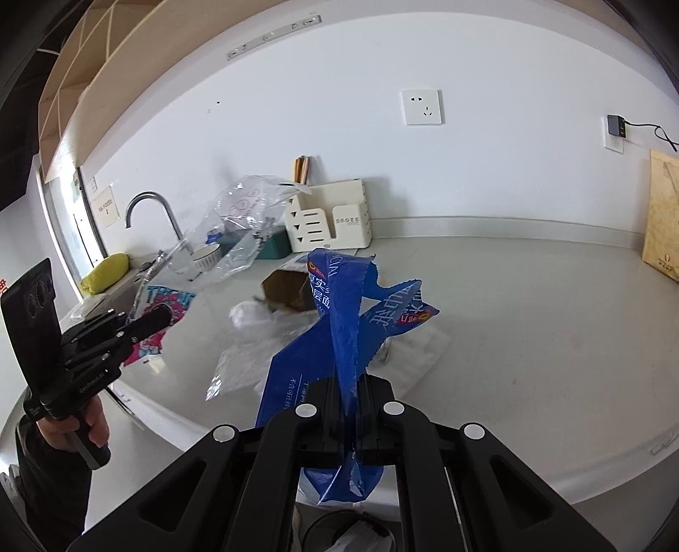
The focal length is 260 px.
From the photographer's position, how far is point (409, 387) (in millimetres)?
288

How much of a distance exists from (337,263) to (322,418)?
0.079 meters

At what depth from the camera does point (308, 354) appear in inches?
5.32

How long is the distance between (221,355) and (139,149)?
0.981m

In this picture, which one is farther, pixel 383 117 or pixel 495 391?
pixel 383 117

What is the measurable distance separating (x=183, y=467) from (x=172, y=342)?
507 mm

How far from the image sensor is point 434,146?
0.524 m

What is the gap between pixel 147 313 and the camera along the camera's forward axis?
176mm

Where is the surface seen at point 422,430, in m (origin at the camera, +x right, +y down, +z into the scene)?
(0.023, 0.040, 0.066)

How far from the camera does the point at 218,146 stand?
25.54 inches

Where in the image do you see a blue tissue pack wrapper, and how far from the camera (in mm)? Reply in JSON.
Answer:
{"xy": [340, 323], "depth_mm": 109}

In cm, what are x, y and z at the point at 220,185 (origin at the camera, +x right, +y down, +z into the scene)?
(-39.0, -34.2, 72.6)

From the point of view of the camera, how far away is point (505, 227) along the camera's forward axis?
22.36 inches

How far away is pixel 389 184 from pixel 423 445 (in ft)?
2.096

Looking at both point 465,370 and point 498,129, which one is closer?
point 465,370

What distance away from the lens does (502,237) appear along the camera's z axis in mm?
578

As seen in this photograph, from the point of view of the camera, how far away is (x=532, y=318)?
33.2 centimetres

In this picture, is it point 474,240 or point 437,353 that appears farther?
point 474,240
